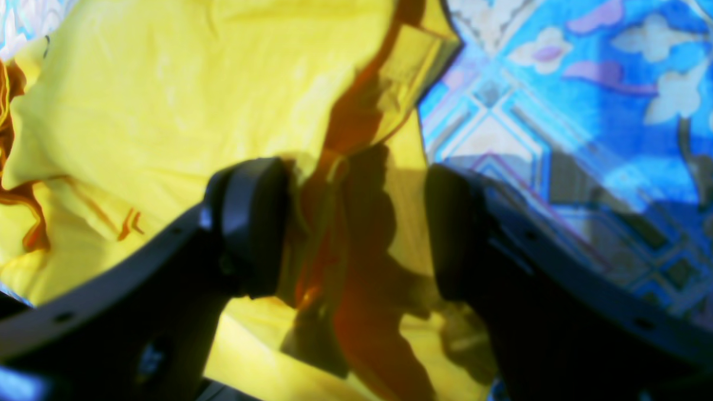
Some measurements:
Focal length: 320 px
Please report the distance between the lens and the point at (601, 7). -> Approximately 8.9 cm
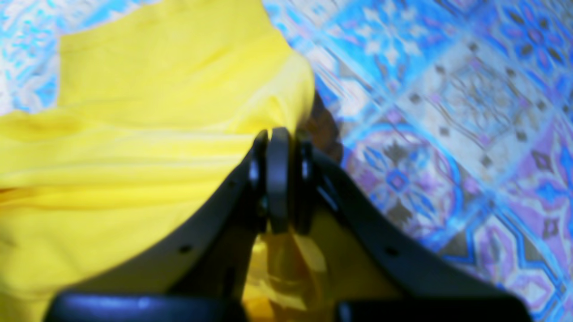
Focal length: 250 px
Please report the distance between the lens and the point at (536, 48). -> Approximately 19.2 cm
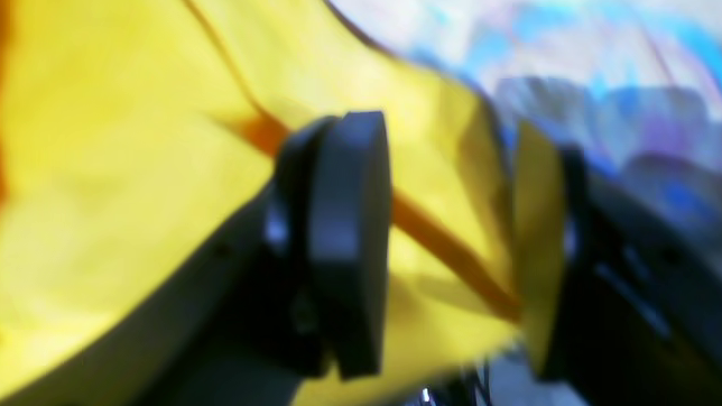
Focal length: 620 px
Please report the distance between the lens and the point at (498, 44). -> Approximately 16.1 cm
